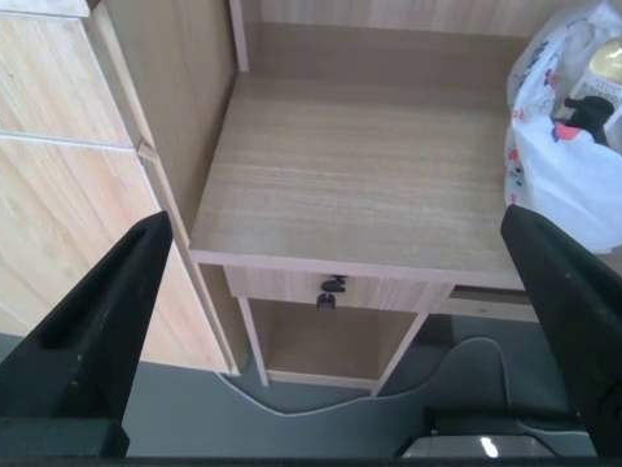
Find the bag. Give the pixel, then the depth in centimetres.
column 588, row 182, 43 centimetres

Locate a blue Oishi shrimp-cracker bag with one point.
I can't find the blue Oishi shrimp-cracker bag in this picture.

